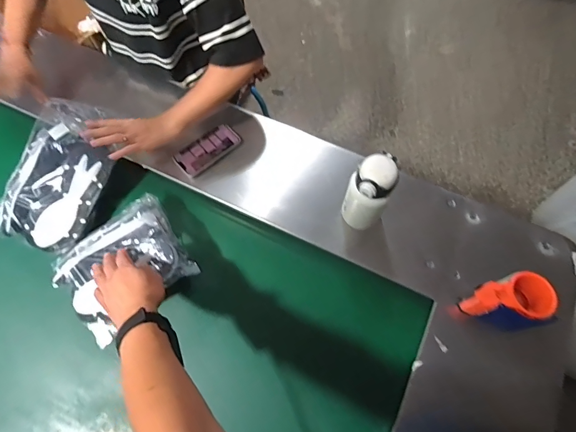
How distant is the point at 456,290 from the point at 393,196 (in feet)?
0.74

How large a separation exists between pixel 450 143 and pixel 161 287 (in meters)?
1.57

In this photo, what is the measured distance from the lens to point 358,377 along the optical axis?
2.183 ft

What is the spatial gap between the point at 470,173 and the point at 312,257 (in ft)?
4.30

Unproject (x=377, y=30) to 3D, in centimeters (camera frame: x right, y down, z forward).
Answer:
(48.4, -100.6, 197.2)

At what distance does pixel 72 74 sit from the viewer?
3.332ft

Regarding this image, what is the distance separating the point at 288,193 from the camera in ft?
2.74

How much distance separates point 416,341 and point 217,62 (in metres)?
0.67

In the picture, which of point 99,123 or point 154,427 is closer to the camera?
point 154,427

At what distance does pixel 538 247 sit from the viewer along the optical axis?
77.4cm

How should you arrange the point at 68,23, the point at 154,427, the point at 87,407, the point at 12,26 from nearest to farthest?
the point at 154,427, the point at 87,407, the point at 12,26, the point at 68,23

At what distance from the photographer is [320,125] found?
5.952 ft

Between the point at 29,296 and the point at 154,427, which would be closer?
the point at 154,427

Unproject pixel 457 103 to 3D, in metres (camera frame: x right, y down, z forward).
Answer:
(0.867, -0.576, 1.856)

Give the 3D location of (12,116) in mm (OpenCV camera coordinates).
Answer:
(-716, -259, 944)

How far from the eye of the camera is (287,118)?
181.4cm

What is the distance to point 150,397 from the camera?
1.231 ft

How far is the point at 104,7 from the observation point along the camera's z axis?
0.77 metres

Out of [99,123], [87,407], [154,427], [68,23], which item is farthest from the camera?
[68,23]

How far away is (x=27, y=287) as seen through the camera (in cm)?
80.1

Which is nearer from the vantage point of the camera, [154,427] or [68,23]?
[154,427]

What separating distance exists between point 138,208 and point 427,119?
1.54 metres

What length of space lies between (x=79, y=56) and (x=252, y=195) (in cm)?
66.2
